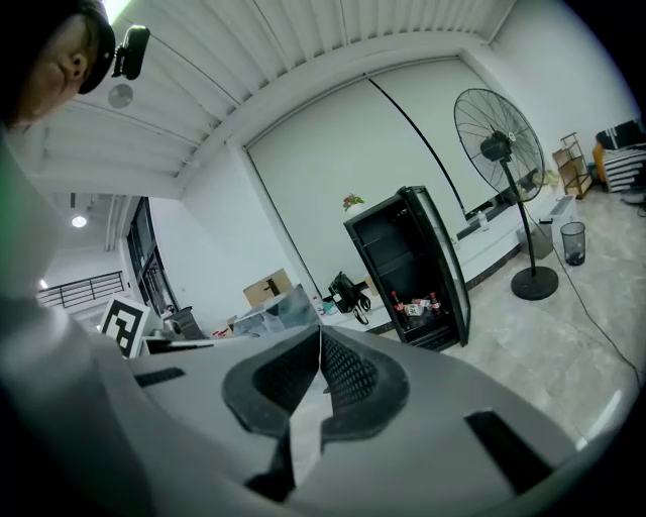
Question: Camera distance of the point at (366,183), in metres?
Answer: 1.358 metres

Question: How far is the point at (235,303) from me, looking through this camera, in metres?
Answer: 1.664 metres

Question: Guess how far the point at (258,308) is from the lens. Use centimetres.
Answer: 132.2 centimetres

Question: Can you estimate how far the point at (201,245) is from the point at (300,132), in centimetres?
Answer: 187.2 centimetres

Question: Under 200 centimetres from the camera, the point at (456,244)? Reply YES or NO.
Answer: YES

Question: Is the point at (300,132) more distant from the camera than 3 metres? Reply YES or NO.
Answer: NO

